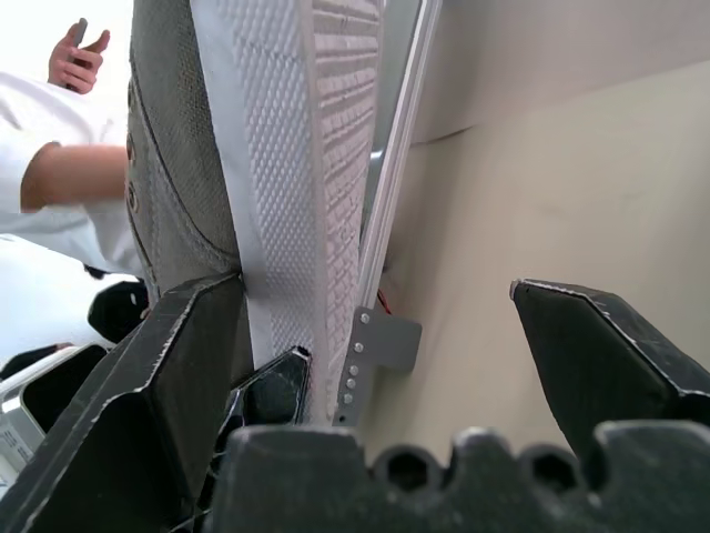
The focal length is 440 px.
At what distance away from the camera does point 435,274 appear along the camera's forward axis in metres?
0.380

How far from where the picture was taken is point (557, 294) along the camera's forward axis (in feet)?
0.287

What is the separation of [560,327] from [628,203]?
0.203 meters

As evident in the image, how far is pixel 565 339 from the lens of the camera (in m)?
0.084

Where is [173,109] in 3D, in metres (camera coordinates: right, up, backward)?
(-0.038, 0.033, -0.093)

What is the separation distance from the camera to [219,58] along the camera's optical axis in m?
0.076

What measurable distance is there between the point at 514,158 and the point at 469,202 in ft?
0.165

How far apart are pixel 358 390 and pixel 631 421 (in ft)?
0.906

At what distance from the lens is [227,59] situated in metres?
0.075

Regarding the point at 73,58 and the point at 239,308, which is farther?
the point at 73,58

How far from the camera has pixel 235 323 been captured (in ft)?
0.303

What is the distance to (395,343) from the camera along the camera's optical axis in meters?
0.353

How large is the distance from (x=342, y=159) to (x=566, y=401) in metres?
0.070

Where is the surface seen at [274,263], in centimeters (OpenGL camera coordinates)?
(-1.6, 0.0, -9.6)

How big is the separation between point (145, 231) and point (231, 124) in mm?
54

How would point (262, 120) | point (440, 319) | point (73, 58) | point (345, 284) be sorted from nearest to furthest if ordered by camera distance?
point (262, 120) < point (345, 284) < point (440, 319) < point (73, 58)

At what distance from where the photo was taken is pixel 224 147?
0.277ft

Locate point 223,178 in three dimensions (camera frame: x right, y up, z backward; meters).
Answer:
(-0.027, 0.019, -0.094)

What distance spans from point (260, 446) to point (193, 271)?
72 millimetres

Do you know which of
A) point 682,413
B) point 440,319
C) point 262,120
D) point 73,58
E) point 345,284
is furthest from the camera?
point 73,58

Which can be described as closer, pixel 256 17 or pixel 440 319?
pixel 256 17

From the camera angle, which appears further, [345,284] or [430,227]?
[430,227]

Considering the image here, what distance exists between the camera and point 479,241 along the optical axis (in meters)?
0.345
